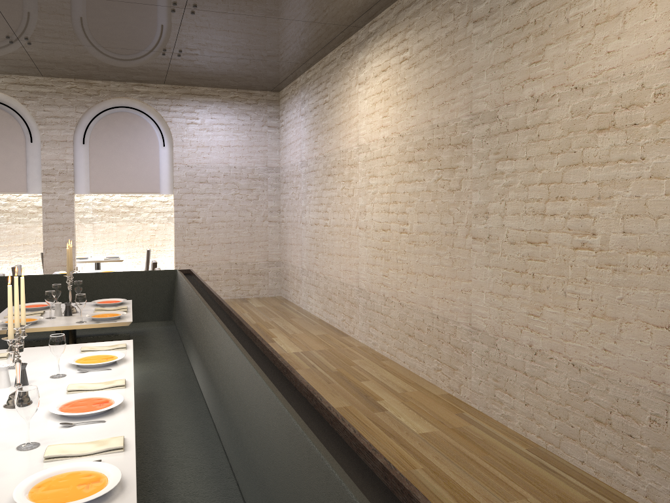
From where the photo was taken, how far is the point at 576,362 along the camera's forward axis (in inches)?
147

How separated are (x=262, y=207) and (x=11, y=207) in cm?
466

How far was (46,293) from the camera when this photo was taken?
4.84 metres

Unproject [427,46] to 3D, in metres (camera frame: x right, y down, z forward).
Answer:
(0.88, -1.71, 5.52)

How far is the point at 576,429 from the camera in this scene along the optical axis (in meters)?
3.74

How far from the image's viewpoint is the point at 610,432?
3.48 meters

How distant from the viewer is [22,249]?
10.9 meters

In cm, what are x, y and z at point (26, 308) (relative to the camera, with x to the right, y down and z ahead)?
(-276, 72, 520)

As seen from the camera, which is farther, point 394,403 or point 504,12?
point 394,403

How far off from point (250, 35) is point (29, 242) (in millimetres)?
6518

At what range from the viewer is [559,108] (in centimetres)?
385

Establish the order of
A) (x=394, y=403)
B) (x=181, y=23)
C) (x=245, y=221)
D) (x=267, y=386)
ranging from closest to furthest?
(x=267, y=386) < (x=394, y=403) < (x=181, y=23) < (x=245, y=221)

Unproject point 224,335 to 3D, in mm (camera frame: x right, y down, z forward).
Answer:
(-614, 600, 3211)

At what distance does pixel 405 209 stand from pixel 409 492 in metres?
4.70

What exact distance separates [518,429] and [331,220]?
14.7 feet

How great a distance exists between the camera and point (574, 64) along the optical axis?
3712mm

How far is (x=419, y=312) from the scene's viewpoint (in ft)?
18.9

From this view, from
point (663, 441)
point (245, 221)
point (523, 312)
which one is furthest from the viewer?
point (245, 221)

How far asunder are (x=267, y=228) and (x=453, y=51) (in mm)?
6480

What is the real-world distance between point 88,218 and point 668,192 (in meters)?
10.5

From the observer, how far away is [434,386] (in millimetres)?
5449

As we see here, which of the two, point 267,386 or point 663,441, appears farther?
point 663,441

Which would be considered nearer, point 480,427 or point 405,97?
point 480,427
